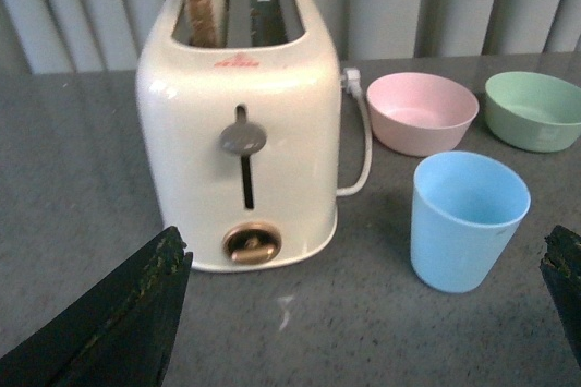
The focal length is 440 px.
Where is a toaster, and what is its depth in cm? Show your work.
Location: (240, 116)
Endpoints: (144, 135), (339, 111)
Apparent span = sqrt((339 - 144)^2 + (135 - 111)^2) = 196 px
Actual span: about 11.5 cm
Distance = focal length * actual span / apparent span = 440 * 11.5 / 196 = 25.8 cm
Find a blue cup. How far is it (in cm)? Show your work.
Location: (470, 205)
Endpoints: (419, 276), (491, 158)
Apparent span = sqrt((491 - 419)^2 + (276 - 158)^2) = 138 px
Actual span: about 10.0 cm
Distance = focal length * actual span / apparent span = 440 * 10.0 / 138 = 31.9 cm
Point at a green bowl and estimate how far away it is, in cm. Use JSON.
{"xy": [531, 99], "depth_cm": 53.1}
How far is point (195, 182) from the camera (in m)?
0.258
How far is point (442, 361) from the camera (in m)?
0.273
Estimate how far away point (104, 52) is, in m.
0.574
